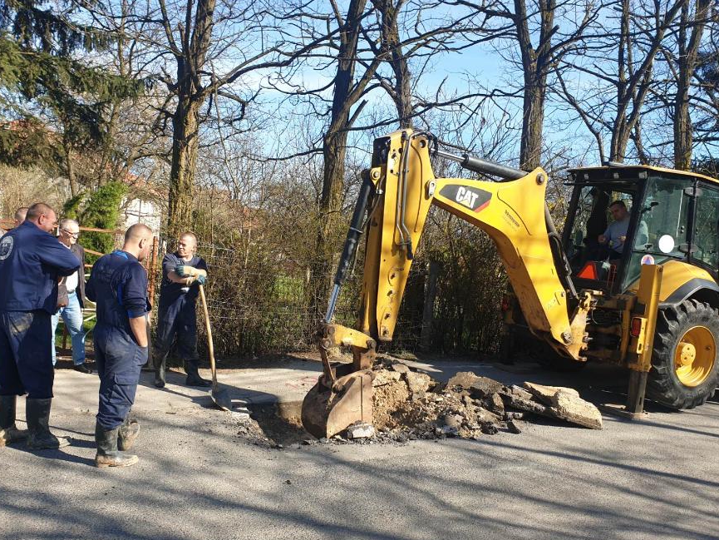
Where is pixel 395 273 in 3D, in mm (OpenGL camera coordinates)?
(339, -32, -6577)

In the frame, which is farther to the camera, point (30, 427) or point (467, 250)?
point (467, 250)

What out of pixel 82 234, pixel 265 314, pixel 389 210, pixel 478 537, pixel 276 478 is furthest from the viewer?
pixel 82 234

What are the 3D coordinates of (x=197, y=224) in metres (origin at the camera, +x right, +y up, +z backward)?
(-2.12, 0.60, -9.05)

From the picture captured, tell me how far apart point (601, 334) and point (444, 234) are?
342 cm

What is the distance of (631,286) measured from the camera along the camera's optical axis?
819 cm

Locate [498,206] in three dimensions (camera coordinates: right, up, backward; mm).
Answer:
(1433, 652, -7157)

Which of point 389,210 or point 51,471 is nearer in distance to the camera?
point 51,471

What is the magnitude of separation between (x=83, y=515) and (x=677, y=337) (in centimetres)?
637

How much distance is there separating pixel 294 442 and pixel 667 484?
3.19 metres

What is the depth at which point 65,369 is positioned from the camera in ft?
26.4

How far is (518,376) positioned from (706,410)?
2296mm

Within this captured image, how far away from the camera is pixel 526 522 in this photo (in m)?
4.53

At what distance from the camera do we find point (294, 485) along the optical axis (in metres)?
4.94

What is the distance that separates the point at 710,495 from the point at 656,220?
12.7ft

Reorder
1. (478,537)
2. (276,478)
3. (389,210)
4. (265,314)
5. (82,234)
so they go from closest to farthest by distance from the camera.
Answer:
(478,537), (276,478), (389,210), (265,314), (82,234)

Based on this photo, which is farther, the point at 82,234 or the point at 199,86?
the point at 82,234

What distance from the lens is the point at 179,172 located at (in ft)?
34.4

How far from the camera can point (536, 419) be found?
720 centimetres

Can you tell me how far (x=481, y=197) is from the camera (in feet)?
23.0

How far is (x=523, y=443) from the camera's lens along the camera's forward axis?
6.34 meters

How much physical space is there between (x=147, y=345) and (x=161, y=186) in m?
10.0

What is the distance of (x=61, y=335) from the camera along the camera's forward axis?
37.1 ft
